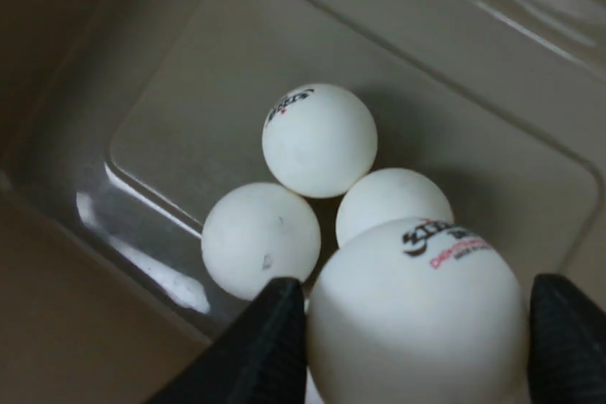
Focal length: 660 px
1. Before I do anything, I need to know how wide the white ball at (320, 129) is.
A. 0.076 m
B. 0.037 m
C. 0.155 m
B.
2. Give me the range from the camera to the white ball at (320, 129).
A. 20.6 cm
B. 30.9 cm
A.
